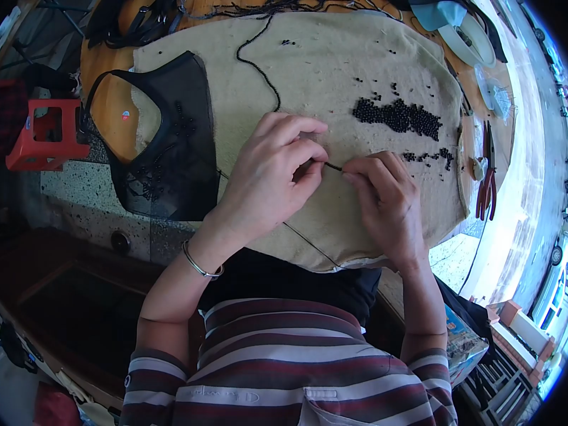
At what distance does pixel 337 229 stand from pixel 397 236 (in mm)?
76

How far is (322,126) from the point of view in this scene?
212 mm

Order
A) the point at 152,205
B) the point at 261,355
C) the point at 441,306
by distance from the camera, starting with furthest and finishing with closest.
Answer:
the point at 441,306
the point at 152,205
the point at 261,355

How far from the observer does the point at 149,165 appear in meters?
0.198

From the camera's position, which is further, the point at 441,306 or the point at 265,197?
the point at 441,306

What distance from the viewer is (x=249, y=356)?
0.181 metres

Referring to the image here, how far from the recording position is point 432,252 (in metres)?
1.127

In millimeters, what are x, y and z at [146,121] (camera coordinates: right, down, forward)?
(-155, -107, 197)

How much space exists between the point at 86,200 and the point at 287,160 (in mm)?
1341

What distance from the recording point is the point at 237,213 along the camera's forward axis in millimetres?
188

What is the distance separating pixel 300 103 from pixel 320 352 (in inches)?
10.50

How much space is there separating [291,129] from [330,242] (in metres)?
0.138

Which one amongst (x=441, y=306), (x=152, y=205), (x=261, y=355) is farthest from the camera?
(x=441, y=306)

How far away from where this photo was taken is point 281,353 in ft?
0.612

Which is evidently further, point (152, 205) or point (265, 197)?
point (152, 205)

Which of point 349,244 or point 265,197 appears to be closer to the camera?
point 265,197

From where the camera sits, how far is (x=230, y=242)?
19.6 cm

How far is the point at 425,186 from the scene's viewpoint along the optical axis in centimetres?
25.4

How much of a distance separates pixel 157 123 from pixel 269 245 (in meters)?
0.194

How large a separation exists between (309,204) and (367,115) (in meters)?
0.128

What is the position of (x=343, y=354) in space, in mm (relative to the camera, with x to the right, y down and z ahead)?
(67, 151, 192)

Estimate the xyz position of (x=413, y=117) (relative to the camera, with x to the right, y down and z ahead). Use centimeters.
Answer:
(17.1, -12.2, 22.8)

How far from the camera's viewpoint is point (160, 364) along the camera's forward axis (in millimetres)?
169
